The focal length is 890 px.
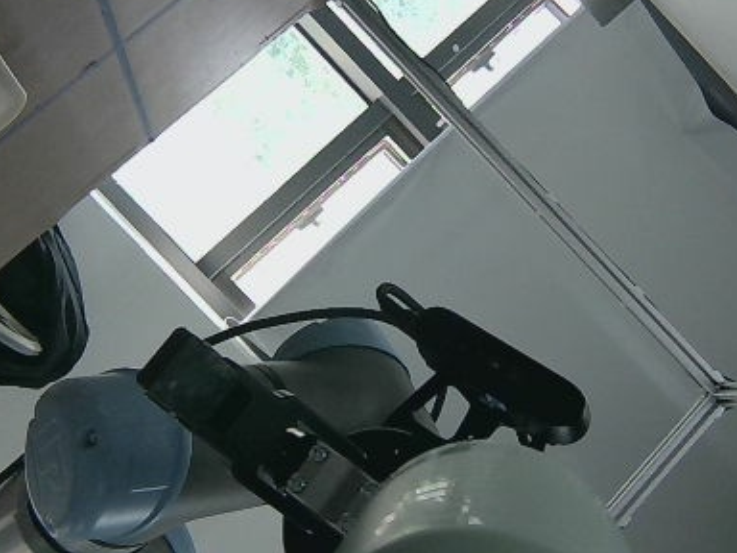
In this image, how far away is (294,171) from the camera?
274.9cm

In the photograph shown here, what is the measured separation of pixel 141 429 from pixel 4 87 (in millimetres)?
520

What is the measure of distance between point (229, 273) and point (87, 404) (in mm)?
2270

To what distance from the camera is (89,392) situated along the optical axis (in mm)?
449

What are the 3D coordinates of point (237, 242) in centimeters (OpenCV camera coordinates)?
(-39.4, -10.2, 269.6)

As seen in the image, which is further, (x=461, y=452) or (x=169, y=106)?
(x=169, y=106)

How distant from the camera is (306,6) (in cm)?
136.6

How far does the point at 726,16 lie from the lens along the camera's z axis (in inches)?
102.47

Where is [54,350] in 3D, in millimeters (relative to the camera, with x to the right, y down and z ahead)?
(-692, 163, 2008)

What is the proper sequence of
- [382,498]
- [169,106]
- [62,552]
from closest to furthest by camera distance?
[382,498], [62,552], [169,106]

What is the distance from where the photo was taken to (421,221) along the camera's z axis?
2642 mm

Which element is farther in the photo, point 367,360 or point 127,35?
point 127,35

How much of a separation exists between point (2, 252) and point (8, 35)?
55.1cm

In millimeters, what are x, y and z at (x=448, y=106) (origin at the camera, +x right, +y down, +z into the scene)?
(124, -265, 1379)

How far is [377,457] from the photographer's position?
35.1 centimetres

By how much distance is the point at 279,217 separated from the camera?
2.705 metres

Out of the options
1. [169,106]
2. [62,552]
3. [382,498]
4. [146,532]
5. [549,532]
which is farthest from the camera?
[169,106]

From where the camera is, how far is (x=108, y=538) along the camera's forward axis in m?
0.454

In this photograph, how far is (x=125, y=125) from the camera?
47.21 inches

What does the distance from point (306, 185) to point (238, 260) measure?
0.306 meters

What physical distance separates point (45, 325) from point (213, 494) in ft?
5.453

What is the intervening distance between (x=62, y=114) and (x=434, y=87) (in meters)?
0.587

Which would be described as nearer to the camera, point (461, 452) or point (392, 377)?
point (461, 452)
